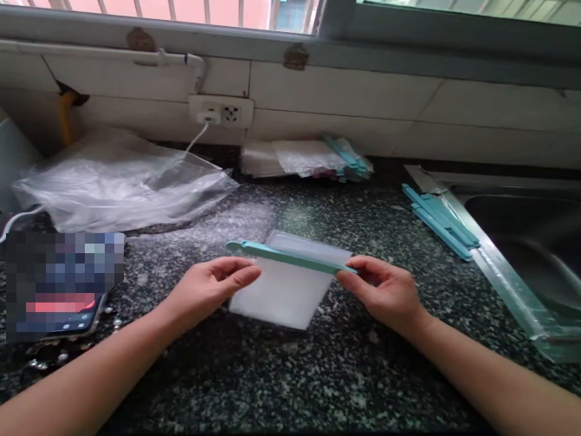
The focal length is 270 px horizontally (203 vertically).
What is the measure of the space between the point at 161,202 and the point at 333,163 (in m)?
0.304

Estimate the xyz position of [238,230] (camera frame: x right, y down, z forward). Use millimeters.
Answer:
(-81, 25, 414)

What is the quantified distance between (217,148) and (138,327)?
49.0 cm

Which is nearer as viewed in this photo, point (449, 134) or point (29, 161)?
point (29, 161)

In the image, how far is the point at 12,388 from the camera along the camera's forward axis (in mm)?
220

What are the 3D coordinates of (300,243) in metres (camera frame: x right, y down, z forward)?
(0.009, 0.034, 0.273)

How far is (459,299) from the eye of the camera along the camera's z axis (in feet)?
1.259

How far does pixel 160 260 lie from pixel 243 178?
259 millimetres

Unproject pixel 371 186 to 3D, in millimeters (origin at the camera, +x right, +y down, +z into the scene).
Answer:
(157, -82, 561)

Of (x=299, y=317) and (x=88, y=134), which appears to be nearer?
(x=299, y=317)

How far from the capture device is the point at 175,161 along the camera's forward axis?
1.482ft

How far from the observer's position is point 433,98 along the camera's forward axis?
0.545m

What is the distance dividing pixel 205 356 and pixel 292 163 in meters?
0.396

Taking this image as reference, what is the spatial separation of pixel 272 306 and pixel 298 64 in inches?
19.34

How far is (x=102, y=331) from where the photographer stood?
27.1 centimetres

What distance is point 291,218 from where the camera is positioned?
0.450 metres

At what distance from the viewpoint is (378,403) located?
0.873 feet

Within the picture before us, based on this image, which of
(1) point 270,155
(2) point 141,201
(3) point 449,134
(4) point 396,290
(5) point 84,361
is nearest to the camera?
(5) point 84,361

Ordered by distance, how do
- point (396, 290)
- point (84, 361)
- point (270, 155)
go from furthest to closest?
point (270, 155), point (396, 290), point (84, 361)

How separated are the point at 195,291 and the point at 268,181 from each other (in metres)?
0.334

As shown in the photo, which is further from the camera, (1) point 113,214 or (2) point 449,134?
(2) point 449,134

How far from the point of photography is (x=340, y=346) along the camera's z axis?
0.303 meters

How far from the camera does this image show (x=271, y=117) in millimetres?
559
